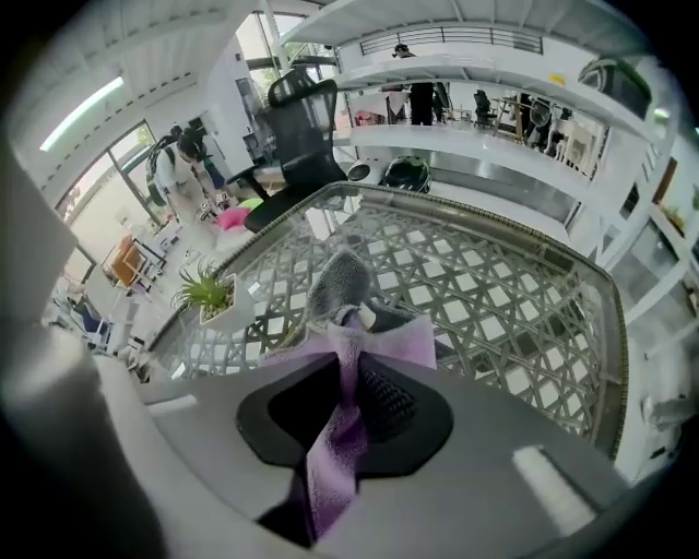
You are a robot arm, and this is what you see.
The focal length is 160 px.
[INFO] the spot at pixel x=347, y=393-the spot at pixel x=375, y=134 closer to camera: the spot at pixel x=347, y=393
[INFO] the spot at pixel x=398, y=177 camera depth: 39.5 inches
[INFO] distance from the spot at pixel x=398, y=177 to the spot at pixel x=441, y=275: 42.3 inches
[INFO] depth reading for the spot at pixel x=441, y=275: 7.2 inches
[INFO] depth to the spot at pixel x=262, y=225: 30.1 inches
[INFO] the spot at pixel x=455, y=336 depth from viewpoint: 5.4 inches
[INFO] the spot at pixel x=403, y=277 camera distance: 7.6 inches
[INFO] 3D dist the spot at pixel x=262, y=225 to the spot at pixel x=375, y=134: 35.7 inches
